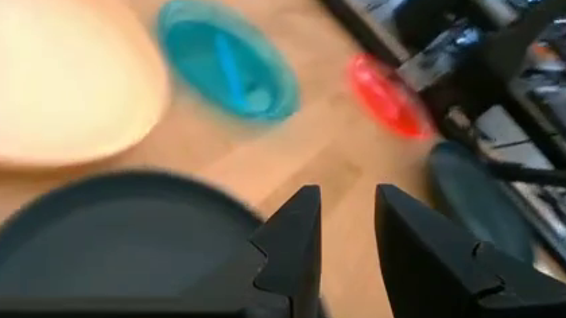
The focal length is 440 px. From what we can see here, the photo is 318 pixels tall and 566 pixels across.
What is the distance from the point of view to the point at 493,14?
0.974 meters

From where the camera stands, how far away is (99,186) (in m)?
0.241

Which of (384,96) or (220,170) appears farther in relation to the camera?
(384,96)

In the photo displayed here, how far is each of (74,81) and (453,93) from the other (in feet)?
1.887

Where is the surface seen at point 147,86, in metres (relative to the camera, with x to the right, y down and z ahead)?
(-0.103, -0.055, 0.335)

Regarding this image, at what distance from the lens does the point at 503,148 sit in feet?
2.687

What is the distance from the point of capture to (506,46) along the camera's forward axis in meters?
0.619

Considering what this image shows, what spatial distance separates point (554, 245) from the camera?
659mm

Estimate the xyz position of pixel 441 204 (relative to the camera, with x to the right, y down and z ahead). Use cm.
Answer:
(19.3, 5.5, 52.5)

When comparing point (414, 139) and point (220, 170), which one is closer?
point (220, 170)

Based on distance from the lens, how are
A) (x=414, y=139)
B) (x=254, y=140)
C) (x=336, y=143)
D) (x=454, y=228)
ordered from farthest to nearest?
(x=414, y=139)
(x=336, y=143)
(x=254, y=140)
(x=454, y=228)

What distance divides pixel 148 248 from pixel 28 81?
0.129m

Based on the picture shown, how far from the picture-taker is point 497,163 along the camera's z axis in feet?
2.255

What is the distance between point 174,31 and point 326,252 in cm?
23.8

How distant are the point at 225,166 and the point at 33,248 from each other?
0.506 feet

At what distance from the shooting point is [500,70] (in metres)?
0.637

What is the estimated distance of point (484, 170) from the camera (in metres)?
0.643

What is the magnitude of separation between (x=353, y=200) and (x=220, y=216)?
0.578ft

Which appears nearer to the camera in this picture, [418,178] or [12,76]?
[12,76]

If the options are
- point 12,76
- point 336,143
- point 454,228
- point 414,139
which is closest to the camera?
point 454,228

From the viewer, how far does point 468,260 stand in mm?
66

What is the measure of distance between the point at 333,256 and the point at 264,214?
0.227 feet

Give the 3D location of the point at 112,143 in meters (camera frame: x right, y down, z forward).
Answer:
(-0.106, -0.010, 0.277)
